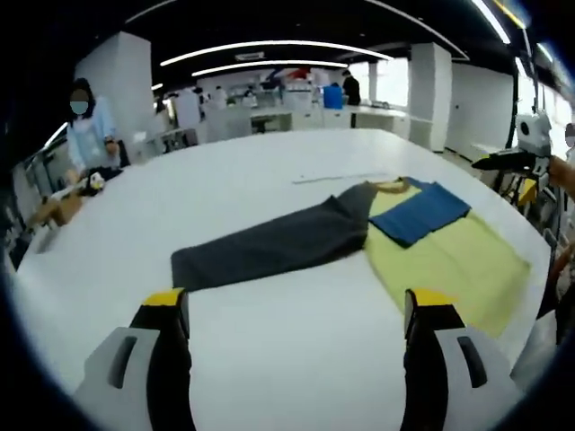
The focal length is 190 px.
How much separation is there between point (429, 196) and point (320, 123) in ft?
6.96

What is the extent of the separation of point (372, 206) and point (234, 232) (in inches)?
10.43

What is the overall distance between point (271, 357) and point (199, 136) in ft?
7.24

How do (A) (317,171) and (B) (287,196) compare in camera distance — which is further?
(A) (317,171)

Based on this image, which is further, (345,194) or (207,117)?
(207,117)

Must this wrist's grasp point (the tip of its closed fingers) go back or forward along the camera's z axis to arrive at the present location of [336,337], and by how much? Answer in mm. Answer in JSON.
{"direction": "forward", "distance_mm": 44}

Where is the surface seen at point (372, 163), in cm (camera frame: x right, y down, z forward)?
(24.5, -15.1, 56.0)

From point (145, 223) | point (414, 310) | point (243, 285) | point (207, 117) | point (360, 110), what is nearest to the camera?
point (414, 310)

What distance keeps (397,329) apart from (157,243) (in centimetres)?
40.3

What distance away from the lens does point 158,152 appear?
2059 mm

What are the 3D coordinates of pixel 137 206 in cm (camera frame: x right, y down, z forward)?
(-44.5, -1.2, 40.4)

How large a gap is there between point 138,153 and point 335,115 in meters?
2.22

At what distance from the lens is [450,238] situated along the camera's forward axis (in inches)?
10.59

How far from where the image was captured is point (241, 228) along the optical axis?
32.3 cm

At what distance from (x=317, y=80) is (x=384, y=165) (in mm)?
6132

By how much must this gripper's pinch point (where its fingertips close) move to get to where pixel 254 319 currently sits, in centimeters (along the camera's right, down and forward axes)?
(-4.4, 7.2, 6.5)

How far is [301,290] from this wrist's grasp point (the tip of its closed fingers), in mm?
109

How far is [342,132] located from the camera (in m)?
0.94

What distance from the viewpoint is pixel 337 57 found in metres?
4.71

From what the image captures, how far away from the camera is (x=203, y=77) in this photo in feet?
14.99

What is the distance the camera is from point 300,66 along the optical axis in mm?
5088

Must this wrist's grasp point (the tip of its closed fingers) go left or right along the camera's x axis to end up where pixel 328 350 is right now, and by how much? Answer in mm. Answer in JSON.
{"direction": "right", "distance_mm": 36}

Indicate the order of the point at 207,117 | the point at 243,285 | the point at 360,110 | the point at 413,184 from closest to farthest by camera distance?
1. the point at 243,285
2. the point at 413,184
3. the point at 207,117
4. the point at 360,110

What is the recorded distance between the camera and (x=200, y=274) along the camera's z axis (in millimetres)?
237

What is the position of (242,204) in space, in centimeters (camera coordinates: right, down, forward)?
(-11.1, -1.5, 38.9)

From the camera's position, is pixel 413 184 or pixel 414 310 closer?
pixel 414 310

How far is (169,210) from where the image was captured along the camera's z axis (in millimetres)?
381
